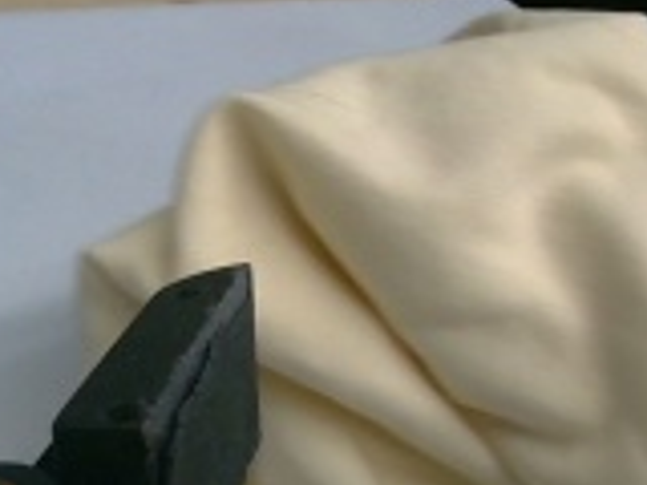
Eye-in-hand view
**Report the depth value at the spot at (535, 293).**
148 mm.

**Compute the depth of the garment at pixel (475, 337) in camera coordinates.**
148 mm.

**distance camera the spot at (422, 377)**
153 mm.

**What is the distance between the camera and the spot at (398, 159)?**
157 mm.

